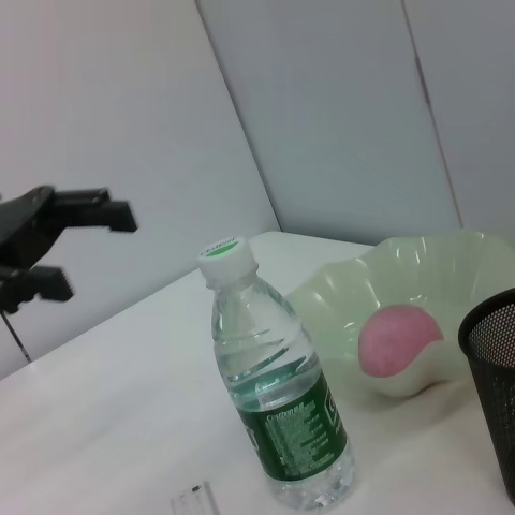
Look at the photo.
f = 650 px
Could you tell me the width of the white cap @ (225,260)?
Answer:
It's about 3.0 cm across.
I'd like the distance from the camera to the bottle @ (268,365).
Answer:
About 37.8 cm from the camera.
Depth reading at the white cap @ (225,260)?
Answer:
It's about 36.1 cm away.
